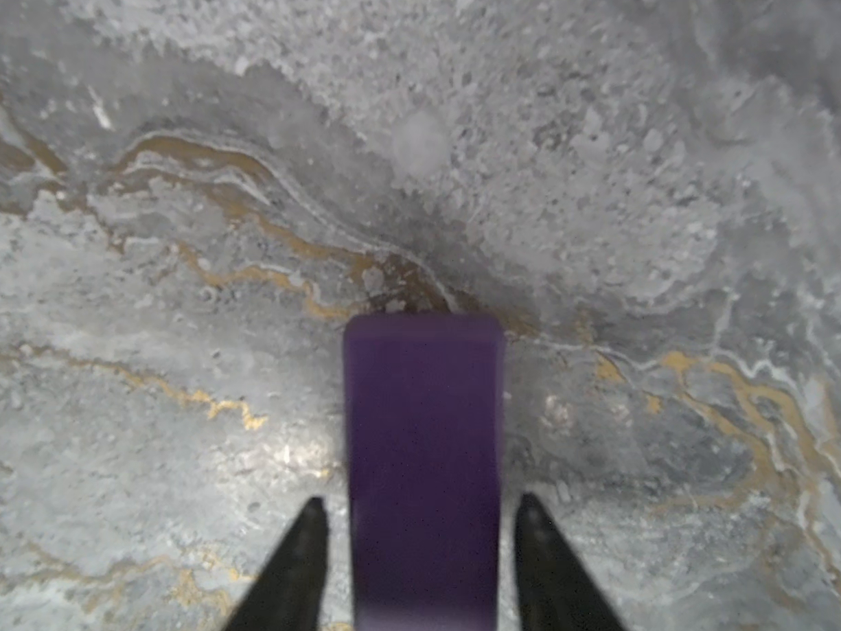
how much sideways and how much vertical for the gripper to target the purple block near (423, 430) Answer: To point right at the purple block near (423, 430), I need to shift 0.001 m to the left and 0.025 m up.
